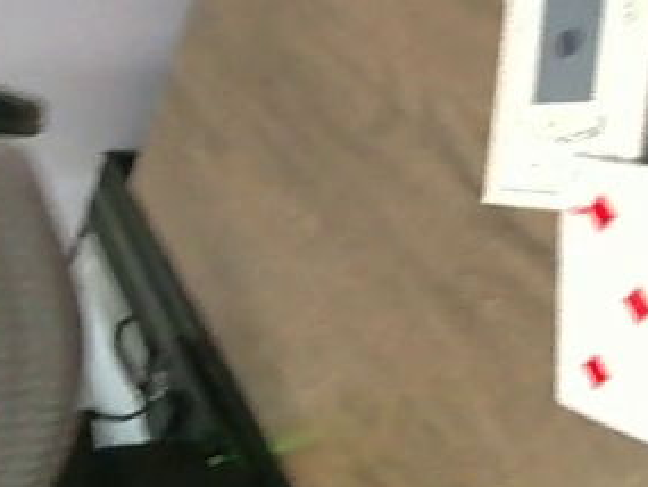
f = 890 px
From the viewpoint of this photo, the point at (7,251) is 10.8 cm away.
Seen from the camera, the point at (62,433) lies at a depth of 11.8 cm.
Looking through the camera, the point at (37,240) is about 11.0 cm away.
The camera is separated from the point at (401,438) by 37.7 cm.
